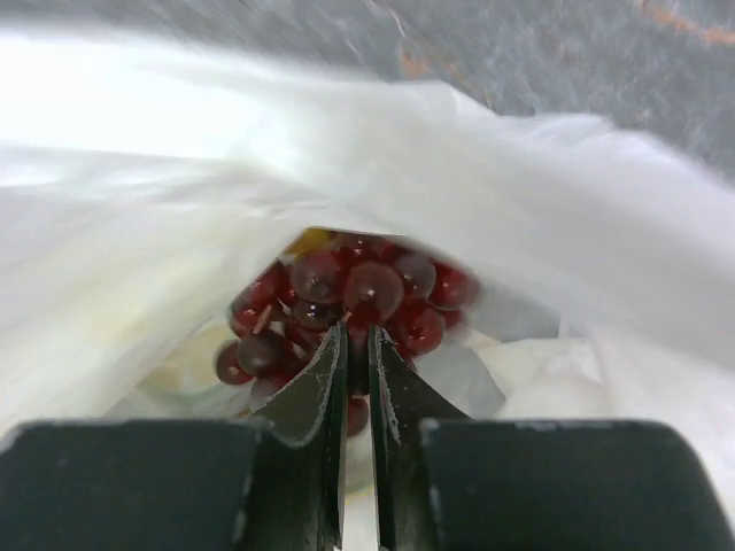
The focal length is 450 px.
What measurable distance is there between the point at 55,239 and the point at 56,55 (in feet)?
0.34

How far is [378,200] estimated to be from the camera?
0.837 ft

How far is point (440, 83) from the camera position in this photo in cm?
26.4

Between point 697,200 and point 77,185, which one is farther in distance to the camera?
point 697,200

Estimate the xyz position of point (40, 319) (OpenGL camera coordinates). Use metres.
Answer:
(-0.167, -0.022, -0.228)

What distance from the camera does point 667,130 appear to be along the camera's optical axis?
0.908 ft

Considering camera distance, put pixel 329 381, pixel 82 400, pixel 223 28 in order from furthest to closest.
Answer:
pixel 223 28 → pixel 82 400 → pixel 329 381

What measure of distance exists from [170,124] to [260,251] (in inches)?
3.51

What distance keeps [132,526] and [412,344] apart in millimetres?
174

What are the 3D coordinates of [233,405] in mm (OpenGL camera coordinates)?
(-71, -70, -242)

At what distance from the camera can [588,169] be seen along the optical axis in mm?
266

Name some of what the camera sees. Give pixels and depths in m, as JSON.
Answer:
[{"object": "bag", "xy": [172, 230], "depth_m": 0.244}]

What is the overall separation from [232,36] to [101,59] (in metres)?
0.07

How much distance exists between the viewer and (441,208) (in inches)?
10.21

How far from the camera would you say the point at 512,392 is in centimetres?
25.0

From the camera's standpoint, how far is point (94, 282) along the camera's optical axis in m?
0.24

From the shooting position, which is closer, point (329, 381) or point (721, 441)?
point (329, 381)

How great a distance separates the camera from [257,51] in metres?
0.26
